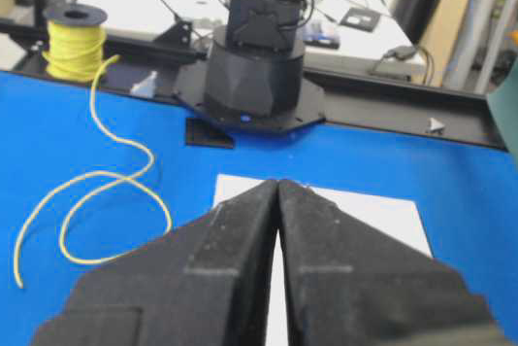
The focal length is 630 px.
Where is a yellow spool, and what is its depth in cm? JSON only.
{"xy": [77, 40], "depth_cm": 78.3}
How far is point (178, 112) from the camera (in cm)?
78.3
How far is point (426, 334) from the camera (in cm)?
6.9
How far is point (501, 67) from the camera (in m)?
3.139
